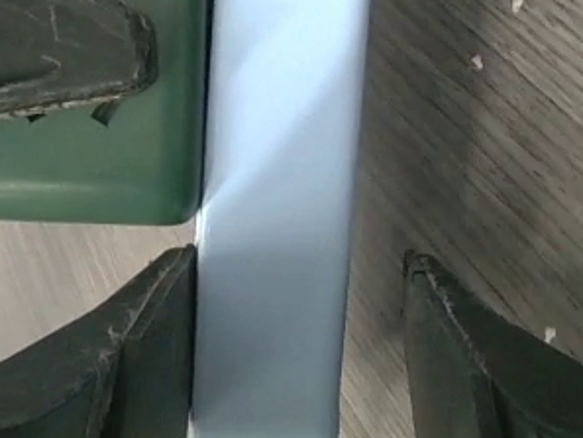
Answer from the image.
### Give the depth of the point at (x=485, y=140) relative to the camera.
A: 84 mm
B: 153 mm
B

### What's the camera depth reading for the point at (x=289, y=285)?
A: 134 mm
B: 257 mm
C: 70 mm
A

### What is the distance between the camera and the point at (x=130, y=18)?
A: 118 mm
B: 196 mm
A

